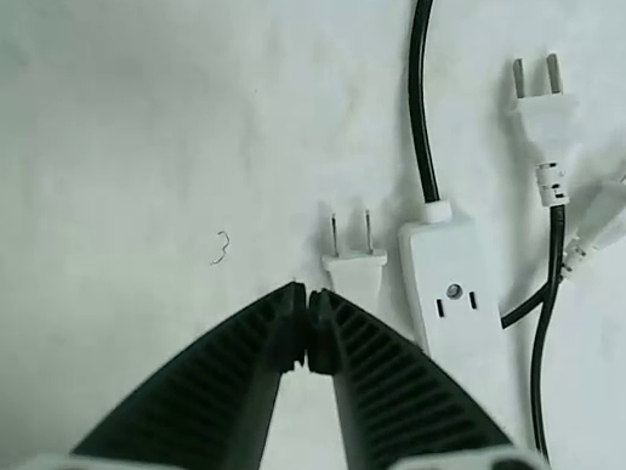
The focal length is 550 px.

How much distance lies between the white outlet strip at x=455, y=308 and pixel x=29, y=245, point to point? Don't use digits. sixteen centimetres
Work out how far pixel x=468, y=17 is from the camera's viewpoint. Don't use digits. twenty centimetres
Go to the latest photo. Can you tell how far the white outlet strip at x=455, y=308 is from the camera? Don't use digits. twenty centimetres
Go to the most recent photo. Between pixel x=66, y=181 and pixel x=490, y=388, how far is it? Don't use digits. nineteen centimetres
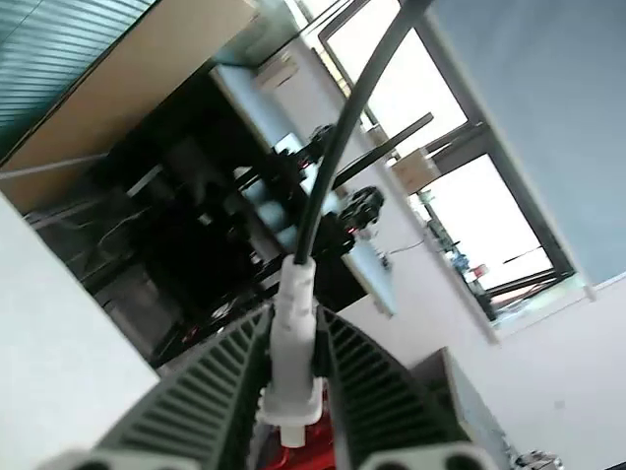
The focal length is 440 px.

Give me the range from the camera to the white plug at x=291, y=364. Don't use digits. twelve centimetres
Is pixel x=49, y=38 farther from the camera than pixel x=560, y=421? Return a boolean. false
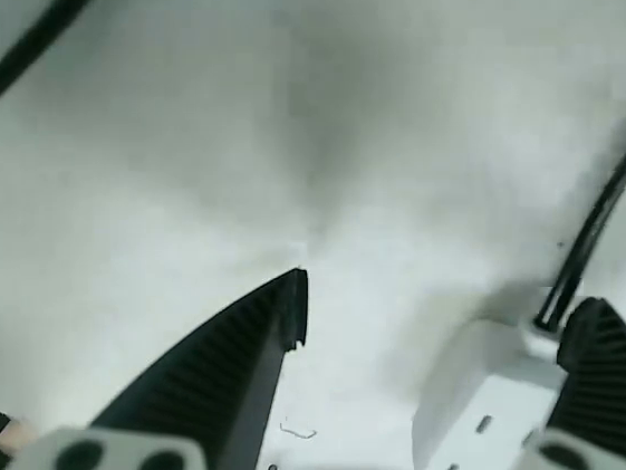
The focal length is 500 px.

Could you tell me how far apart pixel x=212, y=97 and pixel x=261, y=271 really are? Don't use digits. five centimetres
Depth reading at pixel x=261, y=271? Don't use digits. fourteen centimetres
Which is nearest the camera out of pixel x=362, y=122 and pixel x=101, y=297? pixel x=362, y=122
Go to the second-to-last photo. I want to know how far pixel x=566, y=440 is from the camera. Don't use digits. two hundred fifty-four centimetres
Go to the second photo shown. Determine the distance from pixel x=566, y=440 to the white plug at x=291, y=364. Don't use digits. three hundred five centimetres
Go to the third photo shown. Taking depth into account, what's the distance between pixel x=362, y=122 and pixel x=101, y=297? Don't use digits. eleven centimetres
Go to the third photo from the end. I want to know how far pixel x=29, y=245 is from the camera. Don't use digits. twenty-one centimetres
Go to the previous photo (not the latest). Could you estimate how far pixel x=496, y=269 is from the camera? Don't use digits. two hundred thirty-eight centimetres
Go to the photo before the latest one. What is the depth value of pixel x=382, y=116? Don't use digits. two hundred twenty-six centimetres
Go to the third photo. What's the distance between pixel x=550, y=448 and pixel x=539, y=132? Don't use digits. six centimetres
